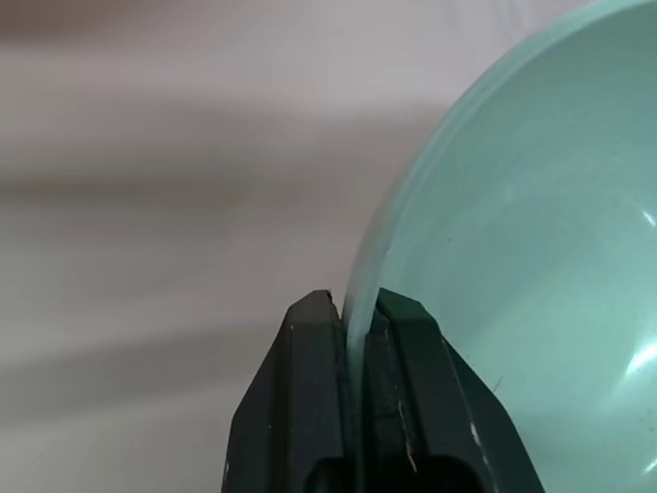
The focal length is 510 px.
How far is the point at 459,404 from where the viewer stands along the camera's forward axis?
65 millimetres

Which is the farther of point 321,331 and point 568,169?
point 568,169

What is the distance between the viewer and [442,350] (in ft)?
0.23

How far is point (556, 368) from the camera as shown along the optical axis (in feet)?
0.43

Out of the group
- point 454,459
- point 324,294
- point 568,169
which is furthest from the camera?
point 568,169

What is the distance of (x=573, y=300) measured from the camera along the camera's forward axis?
0.429 ft

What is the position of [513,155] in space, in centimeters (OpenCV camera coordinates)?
(4.1, -2.0, 11.4)

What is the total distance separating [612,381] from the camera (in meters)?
0.14

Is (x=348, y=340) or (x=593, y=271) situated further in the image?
(x=593, y=271)

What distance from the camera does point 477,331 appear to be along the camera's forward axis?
123 mm

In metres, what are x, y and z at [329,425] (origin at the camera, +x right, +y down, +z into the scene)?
(0.000, 0.022, 0.061)

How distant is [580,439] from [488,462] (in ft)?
0.32

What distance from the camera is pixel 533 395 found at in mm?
129

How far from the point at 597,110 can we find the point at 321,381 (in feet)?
0.31

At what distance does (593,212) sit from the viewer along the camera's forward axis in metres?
0.13

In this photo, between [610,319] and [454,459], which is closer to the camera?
[454,459]

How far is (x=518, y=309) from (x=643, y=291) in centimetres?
3.7

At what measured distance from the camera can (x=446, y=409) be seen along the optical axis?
0.06m

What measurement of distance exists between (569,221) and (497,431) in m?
0.08

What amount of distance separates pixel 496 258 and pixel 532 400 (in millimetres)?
38

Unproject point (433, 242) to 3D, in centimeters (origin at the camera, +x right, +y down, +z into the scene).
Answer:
(2.3, -0.1, 11.4)

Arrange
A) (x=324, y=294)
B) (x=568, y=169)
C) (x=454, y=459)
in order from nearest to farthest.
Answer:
(x=454, y=459), (x=324, y=294), (x=568, y=169)

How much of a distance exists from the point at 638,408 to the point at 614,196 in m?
0.06
